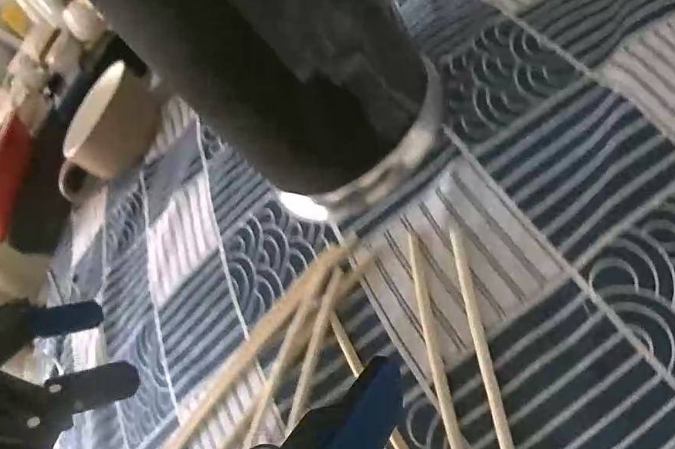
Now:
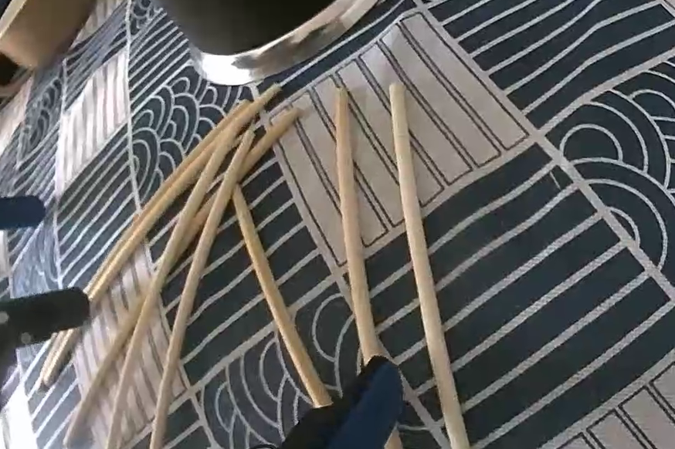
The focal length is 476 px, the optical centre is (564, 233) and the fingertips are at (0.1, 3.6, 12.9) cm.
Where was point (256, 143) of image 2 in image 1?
[346, 278]
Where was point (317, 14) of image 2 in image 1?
[379, 161]
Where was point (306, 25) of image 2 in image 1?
[372, 171]
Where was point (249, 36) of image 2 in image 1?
[322, 183]
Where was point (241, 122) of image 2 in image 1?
[331, 262]
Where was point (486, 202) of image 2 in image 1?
[534, 327]
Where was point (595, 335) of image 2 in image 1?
[621, 424]
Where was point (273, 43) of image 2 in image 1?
[345, 187]
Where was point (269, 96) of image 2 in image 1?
[352, 240]
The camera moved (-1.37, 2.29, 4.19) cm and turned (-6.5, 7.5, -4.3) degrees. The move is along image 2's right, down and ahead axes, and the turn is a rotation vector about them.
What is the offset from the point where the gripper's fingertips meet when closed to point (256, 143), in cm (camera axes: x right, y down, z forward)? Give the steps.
Match in image 1: (346, 278)
Lens distortion: too large to triangulate
Estimated depth ≈ 14.5 cm
Right of the camera ≈ -11.2 cm
Down from the camera ≈ -3.3 cm
From the fingertips = (right, down, depth) − fingertips = (-11.2, -3.3, 14.5) − (0.1, 3.6, 12.9) = (-11.3, -6.9, 1.6) cm
If I closed now, would that point be between the fingertips? no
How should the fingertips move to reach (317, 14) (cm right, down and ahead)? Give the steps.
Match in image 1: (379, 161)
Lens distortion: too large to triangulate
Estimated depth ≈ 15.4 cm
Right of the camera ≈ -9.7 cm
Down from the camera ≈ -8.6 cm
From the fingertips = (right, down, depth) − fingertips = (-9.7, -8.6, 15.4) − (0.1, 3.6, 12.9) = (-9.8, -12.2, 2.5) cm
If I closed now, would that point be between the fingertips? no
